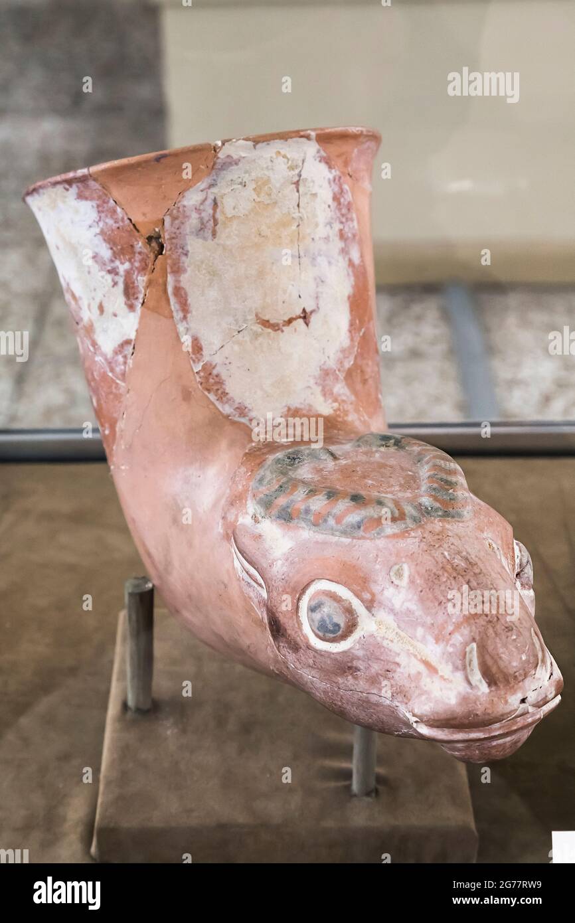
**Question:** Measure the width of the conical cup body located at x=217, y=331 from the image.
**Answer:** Approximately 4.8 inches

